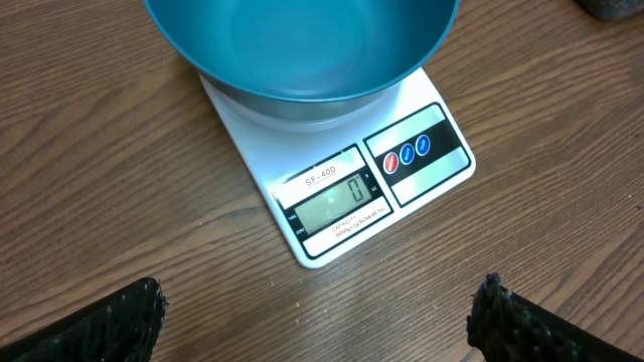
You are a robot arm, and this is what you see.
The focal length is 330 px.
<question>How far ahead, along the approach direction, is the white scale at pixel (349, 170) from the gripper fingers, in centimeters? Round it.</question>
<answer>Around 14 centimeters to go.</answer>
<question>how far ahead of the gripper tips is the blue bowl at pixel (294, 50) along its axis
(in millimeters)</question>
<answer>Around 171 millimeters to go.</answer>
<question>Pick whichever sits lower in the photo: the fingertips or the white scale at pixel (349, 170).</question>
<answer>The fingertips are lower in the photo.</answer>
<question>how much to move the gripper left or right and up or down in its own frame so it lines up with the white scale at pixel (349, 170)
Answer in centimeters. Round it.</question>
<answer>Move 2 centimeters right and 2 centimeters down.</answer>
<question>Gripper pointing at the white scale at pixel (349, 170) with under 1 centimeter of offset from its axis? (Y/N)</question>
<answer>N.</answer>
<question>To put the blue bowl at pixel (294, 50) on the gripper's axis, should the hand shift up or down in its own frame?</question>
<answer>It's up.</answer>
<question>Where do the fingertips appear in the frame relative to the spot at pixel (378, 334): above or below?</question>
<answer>In the frame, the fingertips are above the spot at pixel (378, 334).</answer>
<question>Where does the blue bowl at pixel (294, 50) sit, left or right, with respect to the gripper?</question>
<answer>The answer is left.</answer>
